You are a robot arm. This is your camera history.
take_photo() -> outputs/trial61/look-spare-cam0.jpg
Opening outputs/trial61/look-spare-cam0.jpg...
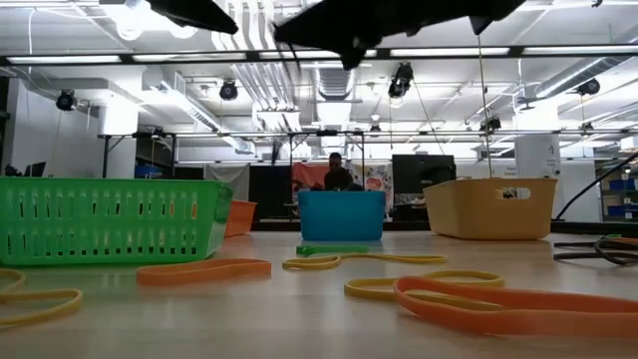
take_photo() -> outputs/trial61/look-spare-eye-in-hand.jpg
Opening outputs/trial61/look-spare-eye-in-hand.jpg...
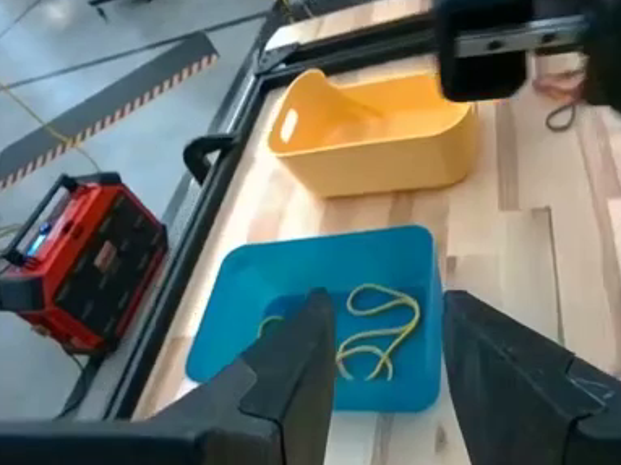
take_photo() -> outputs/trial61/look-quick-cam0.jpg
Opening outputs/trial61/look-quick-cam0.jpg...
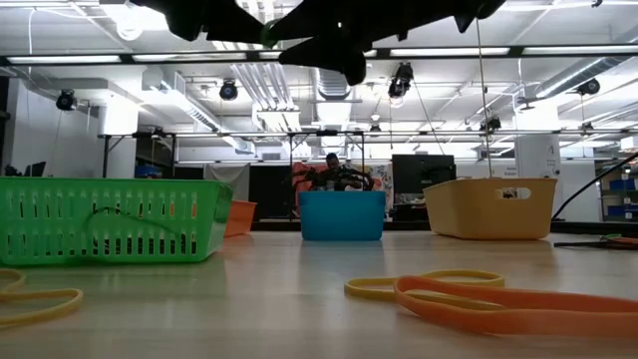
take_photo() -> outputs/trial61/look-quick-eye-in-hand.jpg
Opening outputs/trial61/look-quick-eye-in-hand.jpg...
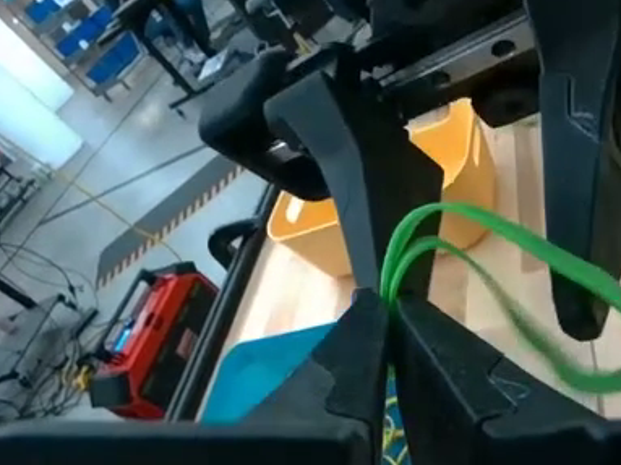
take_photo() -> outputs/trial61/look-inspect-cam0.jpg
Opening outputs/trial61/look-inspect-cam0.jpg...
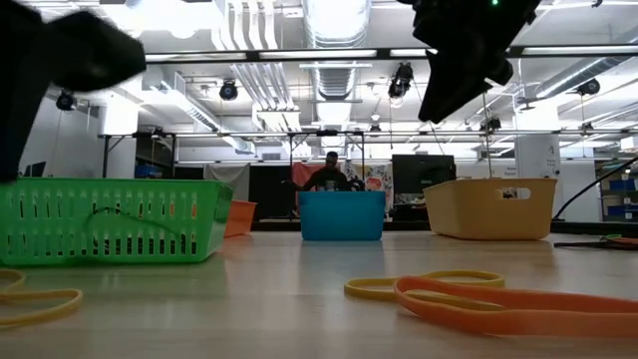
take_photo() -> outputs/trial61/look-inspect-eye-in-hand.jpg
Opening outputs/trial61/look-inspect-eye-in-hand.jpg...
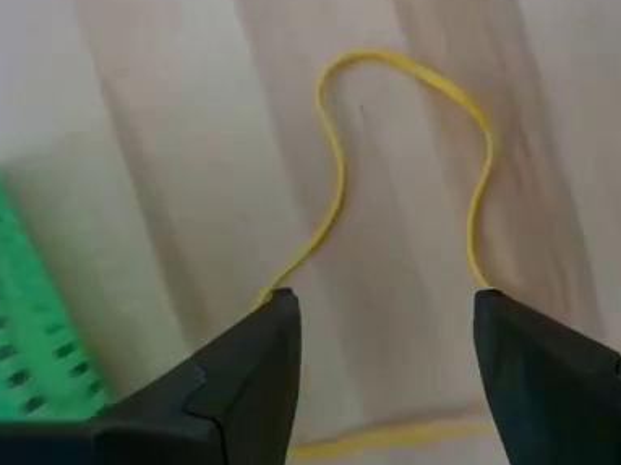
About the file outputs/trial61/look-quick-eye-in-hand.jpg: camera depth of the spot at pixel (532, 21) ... 10.7 cm
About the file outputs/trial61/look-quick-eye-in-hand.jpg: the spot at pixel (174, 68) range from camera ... 467.3 cm
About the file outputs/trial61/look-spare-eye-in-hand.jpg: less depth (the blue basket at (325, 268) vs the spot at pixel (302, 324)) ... the spot at pixel (302, 324)
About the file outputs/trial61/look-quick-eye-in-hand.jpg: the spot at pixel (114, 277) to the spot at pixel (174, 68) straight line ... 227.0 cm
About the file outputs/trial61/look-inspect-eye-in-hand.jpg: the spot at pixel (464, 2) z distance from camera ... 14.5 cm
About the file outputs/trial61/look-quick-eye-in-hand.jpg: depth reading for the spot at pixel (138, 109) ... 557.4 cm
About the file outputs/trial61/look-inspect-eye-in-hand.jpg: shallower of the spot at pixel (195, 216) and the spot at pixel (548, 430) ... the spot at pixel (548, 430)
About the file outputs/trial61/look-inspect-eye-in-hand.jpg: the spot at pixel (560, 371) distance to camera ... 7.0 cm
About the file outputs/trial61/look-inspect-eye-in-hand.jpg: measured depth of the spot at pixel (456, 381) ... 15.7 cm
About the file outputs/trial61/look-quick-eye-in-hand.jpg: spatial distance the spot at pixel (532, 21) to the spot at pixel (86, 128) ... 654.2 cm
